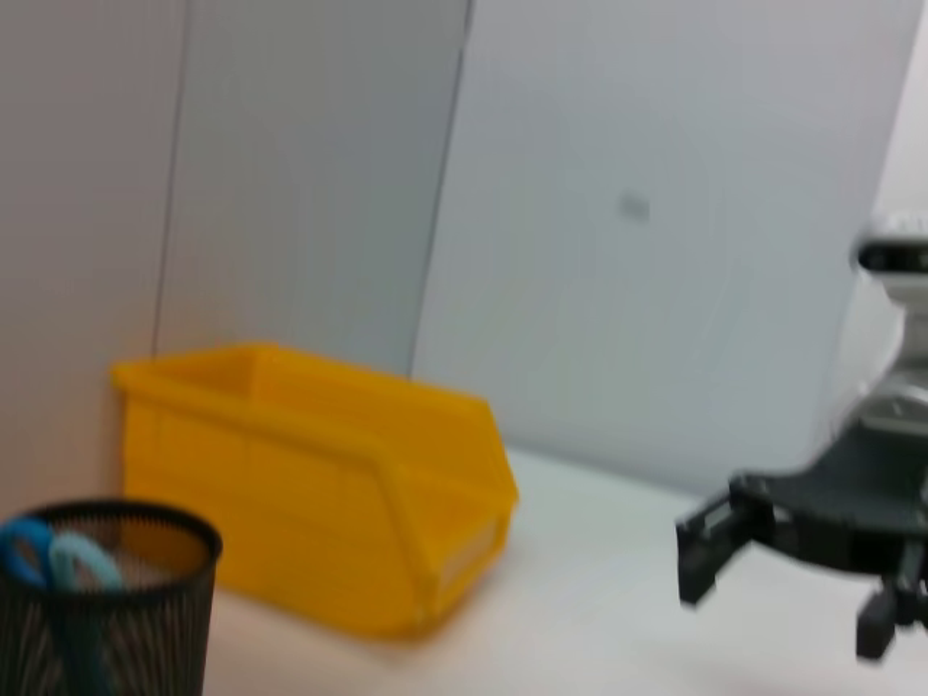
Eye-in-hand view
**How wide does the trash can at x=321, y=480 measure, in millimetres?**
240 millimetres

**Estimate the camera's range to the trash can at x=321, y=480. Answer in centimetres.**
46.8 centimetres

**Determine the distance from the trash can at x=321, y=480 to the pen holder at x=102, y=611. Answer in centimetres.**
17.7 centimetres

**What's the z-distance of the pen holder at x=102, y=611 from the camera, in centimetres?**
29.8 centimetres

